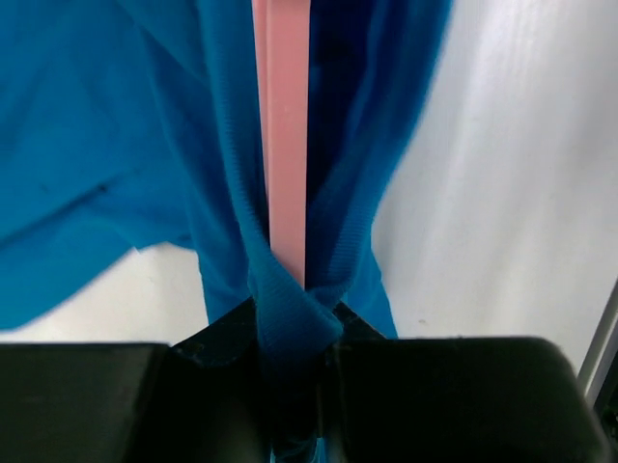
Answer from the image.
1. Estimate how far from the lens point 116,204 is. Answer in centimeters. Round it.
25 centimeters
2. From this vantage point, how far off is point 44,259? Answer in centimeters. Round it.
28 centimeters
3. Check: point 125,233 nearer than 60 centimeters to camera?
yes
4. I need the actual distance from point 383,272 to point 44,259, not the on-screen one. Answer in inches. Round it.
10 inches
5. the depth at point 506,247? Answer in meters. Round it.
0.25 meters
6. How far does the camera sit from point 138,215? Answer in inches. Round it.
10 inches
